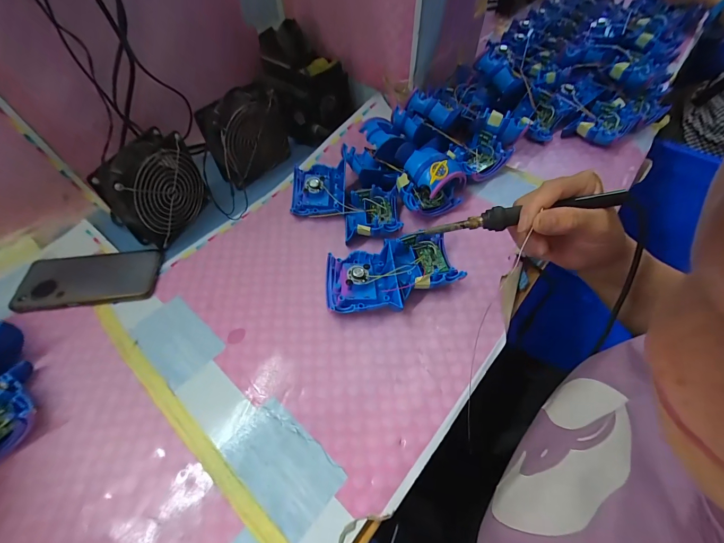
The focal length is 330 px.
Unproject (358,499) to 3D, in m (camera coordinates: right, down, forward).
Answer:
(-0.003, 0.202, 0.288)

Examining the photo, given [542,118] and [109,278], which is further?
[542,118]

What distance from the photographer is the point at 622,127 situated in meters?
0.528

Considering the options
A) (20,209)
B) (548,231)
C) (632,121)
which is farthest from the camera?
(632,121)

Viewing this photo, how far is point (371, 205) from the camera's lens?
469 mm

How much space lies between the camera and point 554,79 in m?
0.551

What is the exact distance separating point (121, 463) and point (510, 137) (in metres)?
0.629

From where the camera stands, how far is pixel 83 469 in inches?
12.02

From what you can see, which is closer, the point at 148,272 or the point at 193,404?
the point at 193,404

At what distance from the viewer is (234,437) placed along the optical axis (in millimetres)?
317

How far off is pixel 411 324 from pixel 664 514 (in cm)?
24.9

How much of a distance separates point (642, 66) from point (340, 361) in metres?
0.681

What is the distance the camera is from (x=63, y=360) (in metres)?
0.366

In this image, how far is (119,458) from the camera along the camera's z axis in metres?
0.311

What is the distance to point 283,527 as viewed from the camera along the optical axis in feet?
0.916

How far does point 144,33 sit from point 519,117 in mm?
569

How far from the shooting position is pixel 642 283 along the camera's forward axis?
342 mm

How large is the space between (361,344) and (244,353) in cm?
13.3

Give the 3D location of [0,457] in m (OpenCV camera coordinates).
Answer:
(-0.337, 0.173, 0.302)

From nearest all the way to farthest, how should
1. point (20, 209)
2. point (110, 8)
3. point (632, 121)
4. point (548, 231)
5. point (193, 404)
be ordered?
point (548, 231)
point (193, 404)
point (110, 8)
point (20, 209)
point (632, 121)

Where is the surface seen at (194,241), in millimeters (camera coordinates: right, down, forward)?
(-241, -43, 466)

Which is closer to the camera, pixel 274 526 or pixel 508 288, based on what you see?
pixel 274 526

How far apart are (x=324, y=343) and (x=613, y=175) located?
0.556 metres
